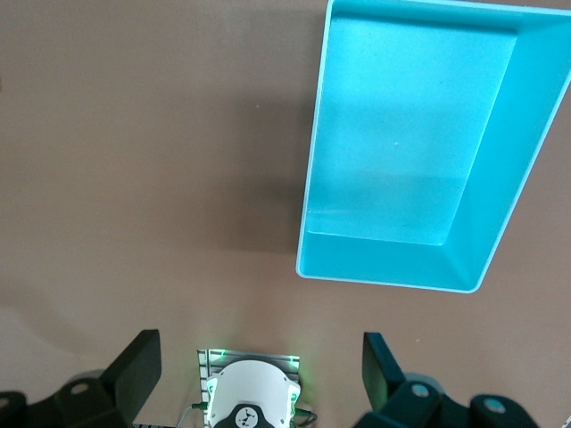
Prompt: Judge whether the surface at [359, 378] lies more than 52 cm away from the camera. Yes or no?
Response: yes

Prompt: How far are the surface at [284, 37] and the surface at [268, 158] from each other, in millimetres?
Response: 152 mm

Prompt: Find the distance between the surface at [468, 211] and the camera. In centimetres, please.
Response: 47.2 cm

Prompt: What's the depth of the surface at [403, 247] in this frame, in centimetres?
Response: 52.3 cm

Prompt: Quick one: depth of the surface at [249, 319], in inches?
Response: 24.4 in

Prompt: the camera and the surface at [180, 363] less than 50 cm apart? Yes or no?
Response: no

